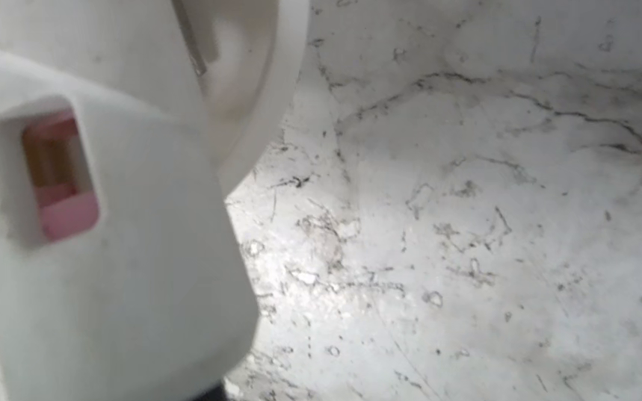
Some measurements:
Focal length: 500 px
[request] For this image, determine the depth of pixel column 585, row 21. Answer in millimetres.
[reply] roughly 163 mm
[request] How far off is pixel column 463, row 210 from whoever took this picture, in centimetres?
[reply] roughly 17.6 cm
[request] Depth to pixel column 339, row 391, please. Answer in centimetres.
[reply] roughly 19.1 cm
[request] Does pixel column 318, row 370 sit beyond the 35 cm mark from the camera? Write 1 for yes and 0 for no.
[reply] 0
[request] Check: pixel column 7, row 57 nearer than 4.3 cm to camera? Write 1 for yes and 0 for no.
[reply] 0
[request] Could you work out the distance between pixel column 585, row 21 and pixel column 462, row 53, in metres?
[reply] roughly 0.033 m
